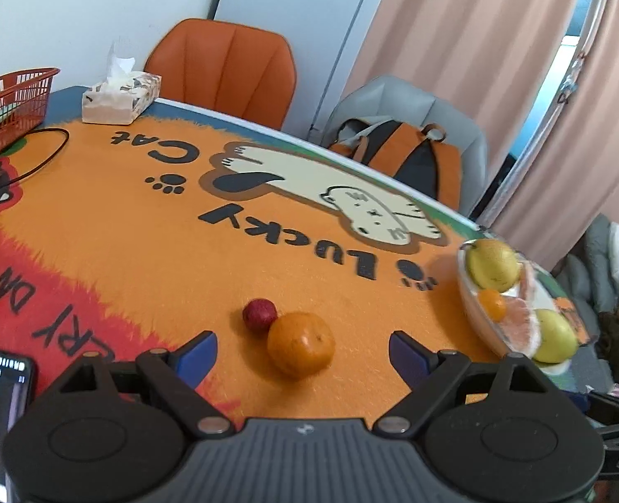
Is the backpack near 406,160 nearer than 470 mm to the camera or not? Nope.
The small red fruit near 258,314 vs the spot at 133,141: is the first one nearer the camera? Yep.
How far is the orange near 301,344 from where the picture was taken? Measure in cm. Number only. 17.2
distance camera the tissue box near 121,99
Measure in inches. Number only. 13.1
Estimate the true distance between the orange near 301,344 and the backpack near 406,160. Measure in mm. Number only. 653
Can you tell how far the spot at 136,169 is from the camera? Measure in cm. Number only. 29.7
